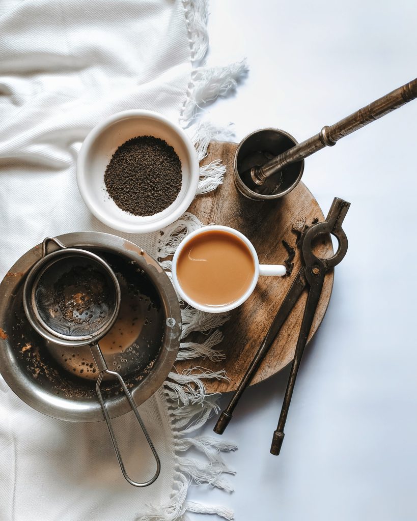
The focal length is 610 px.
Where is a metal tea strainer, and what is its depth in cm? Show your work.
Position in the image: (79, 314)
Opposite edges: (48, 237), (148, 483)
Span in the image = √((148 - 48)² + (483 - 237)²) = 266 px
True span ≈ 23.9 cm
Depth = focal length · true span / span in the image = 610 · 23.9 / 266 = 54.8 cm
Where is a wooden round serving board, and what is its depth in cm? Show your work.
Position in the image: (267, 289)
Opposite edges: (235, 143), (258, 381)
Span in the image = √((258 - 235)² + (381 - 143)²) = 239 px
True span ≈ 22.6 cm
Depth = focal length · true span / span in the image = 610 · 22.6 / 239 = 57.7 cm
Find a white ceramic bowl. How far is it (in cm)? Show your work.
Position in the image: (108, 147)
Opposite edges: (104, 222), (161, 115)
Span in the image = √((161 - 104)² + (222 - 115)²) = 121 px
True span ≈ 11.4 cm
Depth = focal length · true span / span in the image = 610 · 11.4 / 121 = 57.5 cm
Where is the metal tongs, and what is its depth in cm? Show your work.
Position in the image: (297, 287)
Opposite edges: (222, 433), (341, 199)
Span in the image = √((341 - 222)² + (433 - 199)²) = 263 px
True span ≈ 24.2 cm
Depth = focal length · true span / span in the image = 610 · 24.2 / 263 = 56.1 cm
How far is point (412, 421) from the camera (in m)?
0.627
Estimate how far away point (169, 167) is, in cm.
58.4
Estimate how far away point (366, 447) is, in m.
0.625
